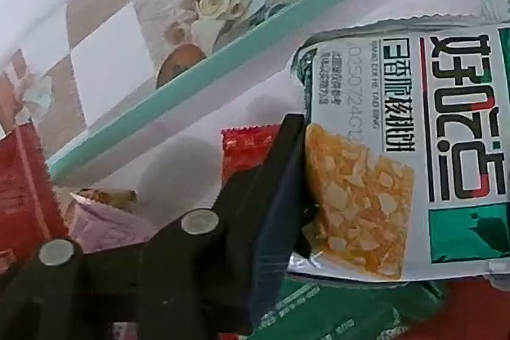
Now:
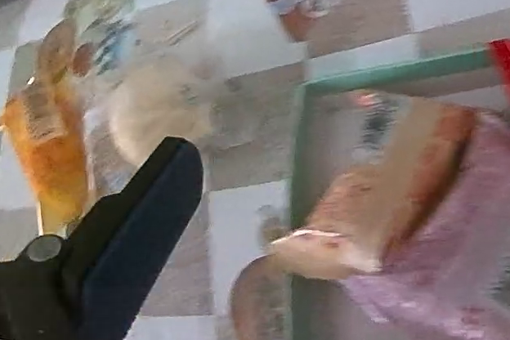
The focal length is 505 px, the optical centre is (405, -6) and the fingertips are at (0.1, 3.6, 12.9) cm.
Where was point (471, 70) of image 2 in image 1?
[106, 149]
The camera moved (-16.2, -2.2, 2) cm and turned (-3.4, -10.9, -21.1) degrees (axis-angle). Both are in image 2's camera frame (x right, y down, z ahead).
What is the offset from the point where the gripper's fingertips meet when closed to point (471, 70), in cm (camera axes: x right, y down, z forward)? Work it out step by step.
In image 1: (106, 149)
Lens distortion: too large to triangulate
Depth ≈ 23.3 cm
Right of the camera = (x − centre x) × depth / focal length = (471 − 405) × 23.3 / 505 = 3.0 cm
Down from the camera = (y − centre y) × depth / focal length = (70 − (-6)) × 23.3 / 505 = 3.5 cm
Offset = (right, down, depth) − fingertips = (3.0, 3.5, 23.3) − (0.1, 3.6, 12.9) = (2.9, -0.1, 10.4) cm
Between the fingers? no
